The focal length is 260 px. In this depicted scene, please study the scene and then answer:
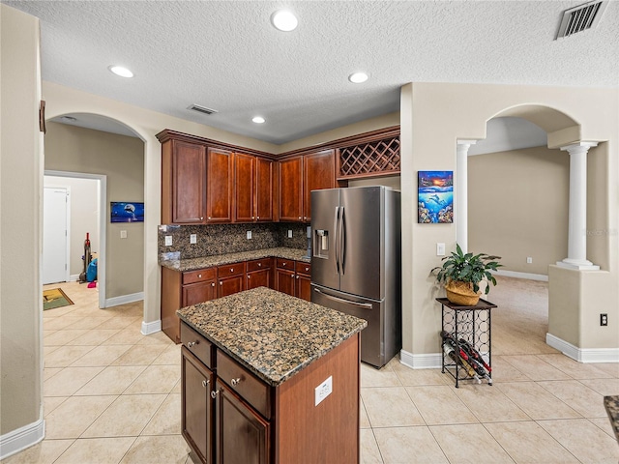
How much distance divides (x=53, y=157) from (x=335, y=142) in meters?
4.10

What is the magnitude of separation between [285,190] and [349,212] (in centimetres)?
176

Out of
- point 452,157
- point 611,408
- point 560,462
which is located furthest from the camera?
point 452,157

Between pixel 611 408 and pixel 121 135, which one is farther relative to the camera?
pixel 121 135

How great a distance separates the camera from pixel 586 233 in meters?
2.74

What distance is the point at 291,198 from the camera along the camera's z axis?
4.13m

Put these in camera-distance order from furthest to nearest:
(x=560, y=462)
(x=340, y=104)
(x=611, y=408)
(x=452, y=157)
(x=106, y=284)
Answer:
(x=106, y=284) > (x=340, y=104) > (x=452, y=157) > (x=560, y=462) > (x=611, y=408)

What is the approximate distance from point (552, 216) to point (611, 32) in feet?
17.2

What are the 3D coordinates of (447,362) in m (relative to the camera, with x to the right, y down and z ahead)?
(1.39, 1.32, 2.58)

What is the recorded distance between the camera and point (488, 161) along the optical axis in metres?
6.60

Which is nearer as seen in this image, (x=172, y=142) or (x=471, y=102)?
(x=471, y=102)

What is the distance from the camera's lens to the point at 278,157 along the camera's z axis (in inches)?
168

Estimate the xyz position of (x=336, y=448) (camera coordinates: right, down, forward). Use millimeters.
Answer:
(132, 1077, 1272)

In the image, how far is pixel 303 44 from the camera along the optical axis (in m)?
1.99

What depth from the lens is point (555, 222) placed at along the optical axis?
18.8 feet

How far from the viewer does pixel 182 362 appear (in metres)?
1.55

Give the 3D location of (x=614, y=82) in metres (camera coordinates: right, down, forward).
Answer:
(2.99, -1.46, 2.50)

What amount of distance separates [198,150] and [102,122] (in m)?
1.65

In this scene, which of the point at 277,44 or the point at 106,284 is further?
the point at 106,284

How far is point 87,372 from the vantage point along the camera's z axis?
2.49 meters

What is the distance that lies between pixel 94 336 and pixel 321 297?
292 centimetres

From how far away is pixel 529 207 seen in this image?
607 centimetres

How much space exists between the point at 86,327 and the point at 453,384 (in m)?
4.52
